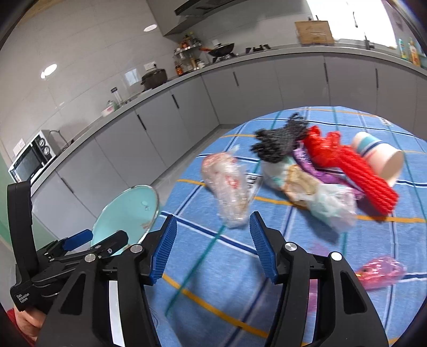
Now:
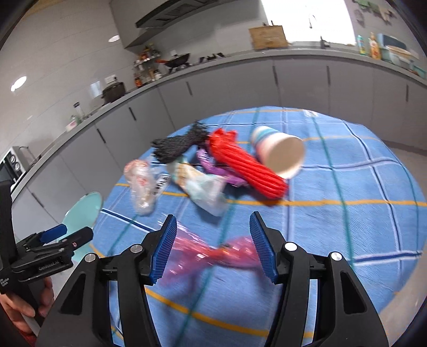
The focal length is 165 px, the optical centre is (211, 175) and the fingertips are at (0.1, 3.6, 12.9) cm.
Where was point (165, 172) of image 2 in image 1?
[250, 171]
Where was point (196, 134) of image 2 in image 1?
[298, 129]
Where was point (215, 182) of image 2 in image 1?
[350, 195]
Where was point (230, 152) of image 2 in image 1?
[351, 158]
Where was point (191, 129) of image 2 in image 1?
[288, 123]
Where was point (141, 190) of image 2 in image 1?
[233, 194]
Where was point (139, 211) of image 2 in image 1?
[229, 221]
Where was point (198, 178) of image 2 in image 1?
[327, 188]
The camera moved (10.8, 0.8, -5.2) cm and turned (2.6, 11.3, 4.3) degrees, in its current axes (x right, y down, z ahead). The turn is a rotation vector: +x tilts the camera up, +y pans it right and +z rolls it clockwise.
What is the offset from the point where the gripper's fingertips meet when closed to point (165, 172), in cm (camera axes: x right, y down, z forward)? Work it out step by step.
Same point in image 1: (250, 171)
Lens distortion: small
Corrected for the turn = (250, 171) rotated by (-2.6, -11.3, -4.3) degrees = (217, 177)
Shift in x = 217 - 165 = 52 px
Pixels from centre = 217 - 211 = 6 px
Depth = (focal length * move right - pixels from centre * move ahead) / shift = (165 * 10.8 - 6 * (-5.2)) / 52 = (1782 - (-31.2)) / 52 = 1813.2 / 52 = 34.9 cm
Right of the camera: about -10.0 cm
Down from the camera: about -0.6 cm
Offset = (right, down, depth) - fingertips = (-10.0, -0.6, 34.9) - (0.1, 3.6, 12.9) = (-10.1, -4.2, 22.0) cm
Between the fingers? no
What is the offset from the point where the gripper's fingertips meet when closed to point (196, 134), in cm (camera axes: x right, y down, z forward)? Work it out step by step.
Same point in image 1: (298, 129)
Lens distortion: too large to triangulate
Estimated depth: about 30.4 cm
Right of the camera: about -2.9 cm
Down from the camera: about -7.8 cm
Offset = (right, down, depth) - fingertips = (-2.9, -7.8, 30.4) - (0.1, 3.6, 12.9) = (-3.0, -11.4, 17.5) cm
Between the fingers? no
